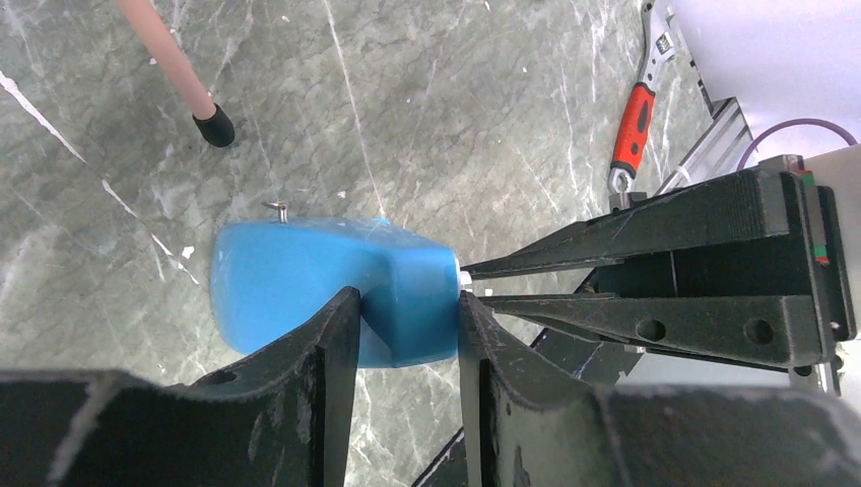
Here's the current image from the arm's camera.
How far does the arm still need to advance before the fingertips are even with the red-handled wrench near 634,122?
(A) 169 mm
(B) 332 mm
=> (B) 332 mm
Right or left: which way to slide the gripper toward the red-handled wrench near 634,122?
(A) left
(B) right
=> (B) right
